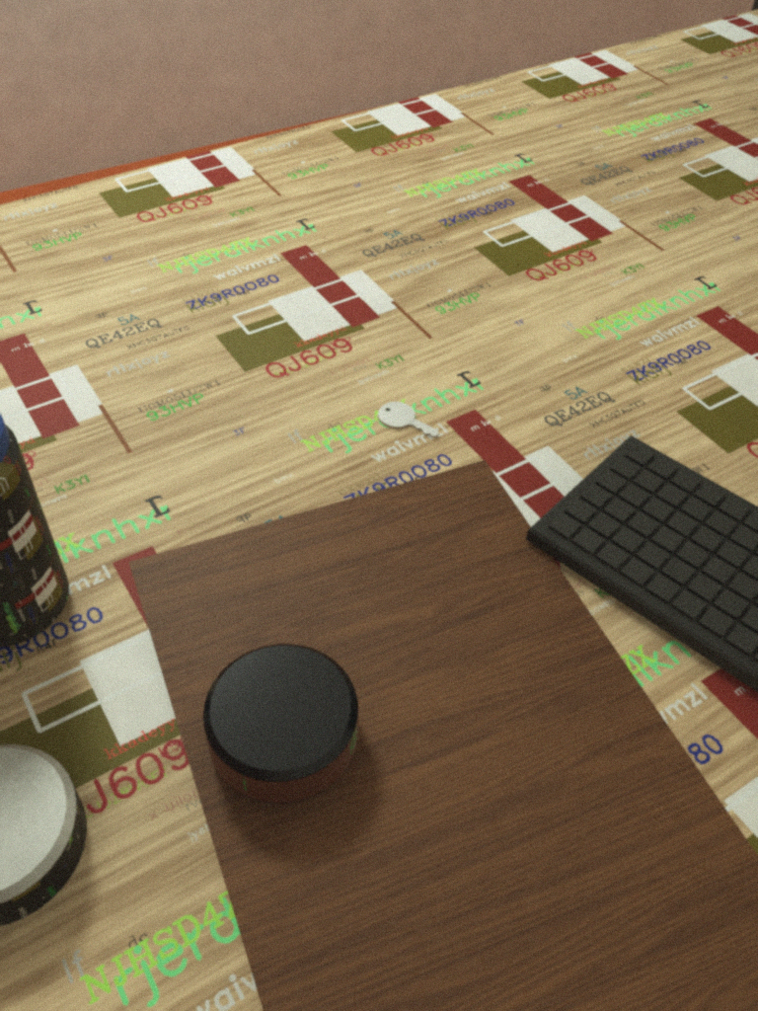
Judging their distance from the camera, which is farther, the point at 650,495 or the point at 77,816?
the point at 650,495

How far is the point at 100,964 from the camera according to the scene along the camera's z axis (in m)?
0.45

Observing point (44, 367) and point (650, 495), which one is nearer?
point (650, 495)

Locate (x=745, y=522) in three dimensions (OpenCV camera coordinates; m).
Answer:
(0.250, 0.012, 0.626)

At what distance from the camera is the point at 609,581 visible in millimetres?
595

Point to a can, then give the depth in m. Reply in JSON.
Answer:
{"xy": [281, 723], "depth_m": 0.495}

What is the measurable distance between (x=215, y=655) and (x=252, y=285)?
0.39 m

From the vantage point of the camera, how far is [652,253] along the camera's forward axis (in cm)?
88.2

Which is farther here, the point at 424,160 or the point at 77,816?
the point at 424,160

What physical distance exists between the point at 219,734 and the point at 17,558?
0.501ft

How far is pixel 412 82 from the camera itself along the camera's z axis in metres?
2.96

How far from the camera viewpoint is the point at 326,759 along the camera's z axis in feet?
1.59

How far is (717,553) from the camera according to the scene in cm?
60.7

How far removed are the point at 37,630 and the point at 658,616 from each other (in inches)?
15.20

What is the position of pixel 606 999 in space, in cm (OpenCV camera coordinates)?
(10.9, 23.7, 44.0)

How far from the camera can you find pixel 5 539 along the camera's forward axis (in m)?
0.50

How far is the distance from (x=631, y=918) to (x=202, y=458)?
1.360 ft

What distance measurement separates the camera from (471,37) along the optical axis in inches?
116.47
